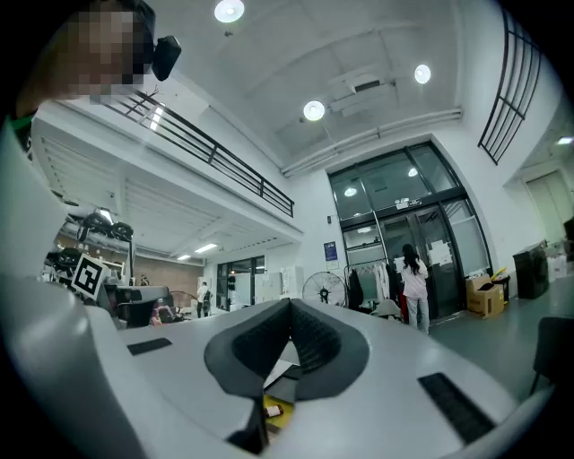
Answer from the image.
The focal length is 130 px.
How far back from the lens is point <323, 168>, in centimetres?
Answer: 434.3 cm.
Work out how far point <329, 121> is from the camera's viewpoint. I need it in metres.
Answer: 3.800 m.
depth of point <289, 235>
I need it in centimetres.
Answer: 343.0 cm.
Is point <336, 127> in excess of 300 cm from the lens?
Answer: Yes.
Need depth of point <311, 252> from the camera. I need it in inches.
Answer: 146.5 in.
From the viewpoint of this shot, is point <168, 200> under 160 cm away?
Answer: No.
